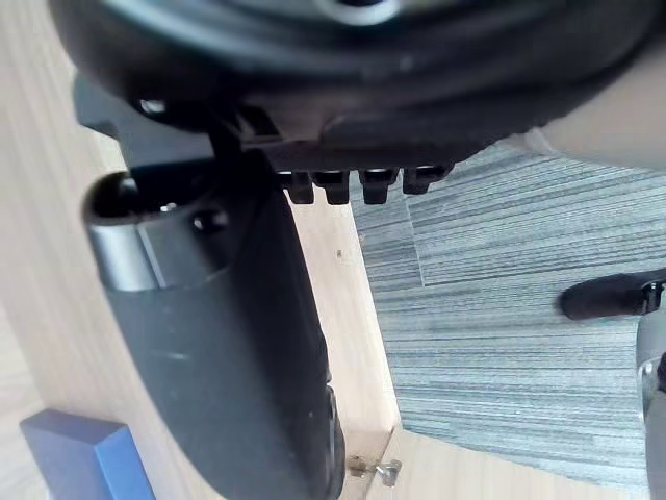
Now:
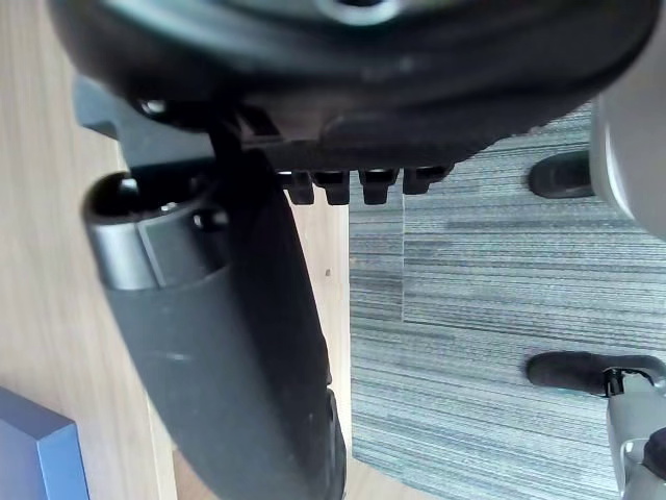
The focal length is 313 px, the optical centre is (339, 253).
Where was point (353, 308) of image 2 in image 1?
[372, 284]
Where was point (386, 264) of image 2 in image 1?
[395, 232]
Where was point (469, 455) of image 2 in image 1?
[521, 406]
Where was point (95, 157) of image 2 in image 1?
[84, 170]
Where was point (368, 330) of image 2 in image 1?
[392, 302]
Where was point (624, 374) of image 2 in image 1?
[663, 287]
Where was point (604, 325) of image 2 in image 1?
[633, 240]
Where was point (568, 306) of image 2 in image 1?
[591, 230]
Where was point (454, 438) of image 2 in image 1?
[501, 391]
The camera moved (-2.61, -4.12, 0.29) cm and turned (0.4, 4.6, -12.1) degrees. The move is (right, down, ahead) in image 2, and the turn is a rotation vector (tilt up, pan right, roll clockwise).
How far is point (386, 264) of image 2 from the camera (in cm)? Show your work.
Same point in image 1: (395, 232)
Lens distortion: small
Corrected for the turn = (395, 232) rotated by (-0.4, -4.6, 12.1) degrees = (372, 244)
Disparity in y = 244 - 264 = -20 px
Pixels from centre = 244 - 253 = -9 px
Depth = (focal length × move down - pixels from centre × move ahead) / disparity = (313 × (-4.12) - (-9) × 0.29) / (-20) = (-1289.56 - (-2.61)) / (-20) = -1286.95 / (-20) = 64.3 cm
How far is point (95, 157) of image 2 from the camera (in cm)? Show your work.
Same point in image 1: (84, 170)
Lens distortion: small
Corrected for the turn = (84, 170) rotated by (-0.4, -4.6, 12.1) degrees = (65, 109)
Disparity in y = 109 - 157 = -48 px
Pixels from centre = 109 - 253 = -144 px
Depth = (focal length × move down - pixels from centre × move ahead) / disparity = (313 × (-4.12) - (-144) × 0.29) / (-48) = (-1289.56 - (-41.76)) / (-48) = -1247.8 / (-48) = 26.0 cm
